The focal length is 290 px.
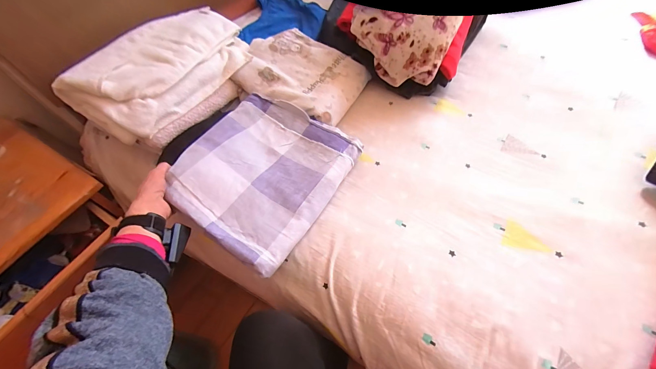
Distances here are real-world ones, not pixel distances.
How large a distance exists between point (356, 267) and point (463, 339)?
18.4 cm

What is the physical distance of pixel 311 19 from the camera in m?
0.857

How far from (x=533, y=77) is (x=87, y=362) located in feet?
3.029

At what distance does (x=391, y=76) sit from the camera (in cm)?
66.2

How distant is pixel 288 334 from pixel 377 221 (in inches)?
9.34

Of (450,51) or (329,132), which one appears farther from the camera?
(450,51)

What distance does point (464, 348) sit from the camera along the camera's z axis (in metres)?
0.413

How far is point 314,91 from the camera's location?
2.160ft

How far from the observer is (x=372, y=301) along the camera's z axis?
0.453 metres

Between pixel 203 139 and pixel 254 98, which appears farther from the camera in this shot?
pixel 254 98

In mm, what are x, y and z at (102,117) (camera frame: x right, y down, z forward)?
(-413, -123, 530)

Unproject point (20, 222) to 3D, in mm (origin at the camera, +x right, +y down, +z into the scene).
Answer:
(-554, 69, 521)

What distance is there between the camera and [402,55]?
0.644 metres

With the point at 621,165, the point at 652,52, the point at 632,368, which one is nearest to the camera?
the point at 632,368

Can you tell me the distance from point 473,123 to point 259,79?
0.498m

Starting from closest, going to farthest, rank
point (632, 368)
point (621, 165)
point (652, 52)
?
1. point (632, 368)
2. point (621, 165)
3. point (652, 52)

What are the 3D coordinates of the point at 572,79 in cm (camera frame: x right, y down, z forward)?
(57.1, -24.4, 67.4)

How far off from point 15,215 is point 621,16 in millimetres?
1532

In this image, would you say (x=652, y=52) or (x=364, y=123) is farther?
(x=652, y=52)

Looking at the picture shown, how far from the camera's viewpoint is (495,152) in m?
0.605

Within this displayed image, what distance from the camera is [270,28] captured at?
853mm

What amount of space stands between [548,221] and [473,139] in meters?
0.213

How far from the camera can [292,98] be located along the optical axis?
0.655 meters
